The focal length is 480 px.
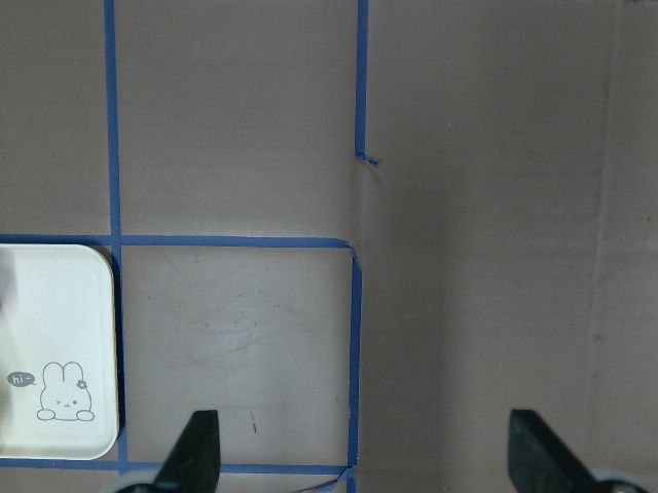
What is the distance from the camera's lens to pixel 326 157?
46.4cm

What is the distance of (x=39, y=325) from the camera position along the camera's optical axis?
48.1 centimetres

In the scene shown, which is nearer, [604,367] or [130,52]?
[130,52]

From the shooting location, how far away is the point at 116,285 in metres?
0.478

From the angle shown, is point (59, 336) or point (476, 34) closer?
point (476, 34)

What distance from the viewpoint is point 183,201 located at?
1.540 feet

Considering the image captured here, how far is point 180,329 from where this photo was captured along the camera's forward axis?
1.585 feet

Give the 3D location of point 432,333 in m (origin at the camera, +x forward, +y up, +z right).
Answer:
(0.482, -0.086, 0.102)

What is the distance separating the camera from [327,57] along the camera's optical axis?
45.4cm

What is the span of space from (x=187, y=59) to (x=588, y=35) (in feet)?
1.255

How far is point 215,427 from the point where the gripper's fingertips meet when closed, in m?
0.051

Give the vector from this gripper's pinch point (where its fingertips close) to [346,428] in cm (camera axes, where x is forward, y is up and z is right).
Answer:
(33.3, -12.9, 0.4)

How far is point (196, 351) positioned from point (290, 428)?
12.5 centimetres

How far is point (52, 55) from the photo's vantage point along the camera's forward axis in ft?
1.492

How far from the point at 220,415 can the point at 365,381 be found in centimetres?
15.4

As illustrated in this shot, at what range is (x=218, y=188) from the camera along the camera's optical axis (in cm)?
46.8

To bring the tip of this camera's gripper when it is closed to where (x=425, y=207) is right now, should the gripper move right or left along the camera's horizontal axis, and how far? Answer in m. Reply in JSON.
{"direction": "right", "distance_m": 0.080}

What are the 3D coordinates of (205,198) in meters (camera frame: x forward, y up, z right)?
(0.469, 0.049, -0.124)

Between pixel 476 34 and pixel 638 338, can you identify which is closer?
pixel 476 34

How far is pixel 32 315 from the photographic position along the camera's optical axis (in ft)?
1.574

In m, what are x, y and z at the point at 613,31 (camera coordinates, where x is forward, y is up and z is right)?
(0.451, 0.207, 0.268)

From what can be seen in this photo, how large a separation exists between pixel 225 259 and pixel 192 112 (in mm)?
146

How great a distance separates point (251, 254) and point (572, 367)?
0.345 m

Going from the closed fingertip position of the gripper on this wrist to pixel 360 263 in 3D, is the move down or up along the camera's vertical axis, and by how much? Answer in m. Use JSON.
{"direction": "up", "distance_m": 0.043}

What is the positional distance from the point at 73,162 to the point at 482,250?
16.18 inches
